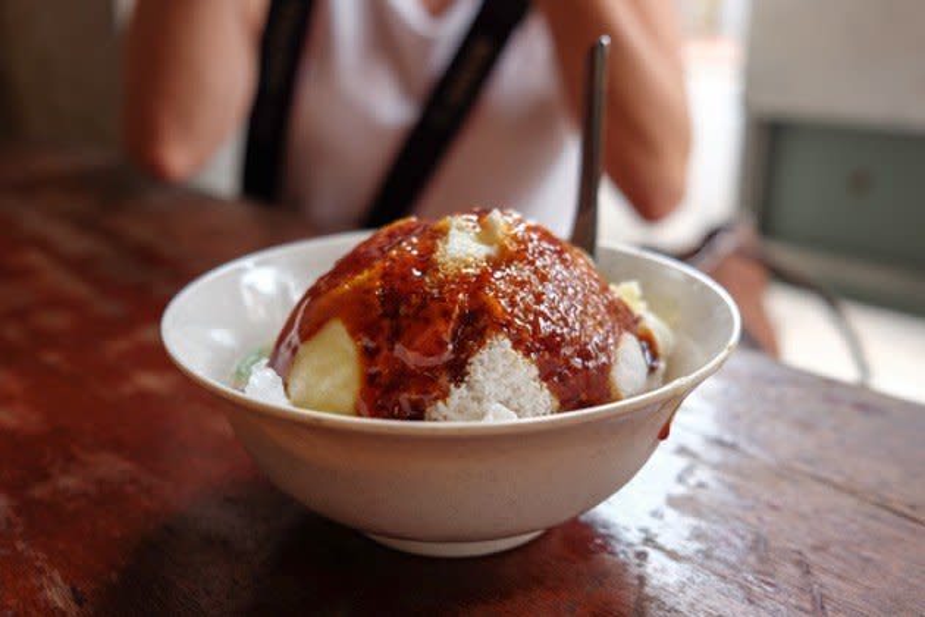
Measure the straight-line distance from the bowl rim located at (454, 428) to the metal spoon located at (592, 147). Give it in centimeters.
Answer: Roughly 15.6 centimetres.
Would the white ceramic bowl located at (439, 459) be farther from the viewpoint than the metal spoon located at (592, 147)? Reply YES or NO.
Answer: NO.
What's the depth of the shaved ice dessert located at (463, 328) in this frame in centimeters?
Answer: Somewhere near 37.1 centimetres.
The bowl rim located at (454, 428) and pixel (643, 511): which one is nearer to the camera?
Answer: The bowl rim located at (454, 428) is the nearer one.
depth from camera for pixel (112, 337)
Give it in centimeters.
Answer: 57.4 centimetres, roughly.
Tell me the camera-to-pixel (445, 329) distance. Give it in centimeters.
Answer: About 36.9 centimetres from the camera.
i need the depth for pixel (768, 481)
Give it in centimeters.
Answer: It's about 43.3 centimetres away.
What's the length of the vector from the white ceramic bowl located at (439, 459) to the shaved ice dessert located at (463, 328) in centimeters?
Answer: 4.5 centimetres or so.
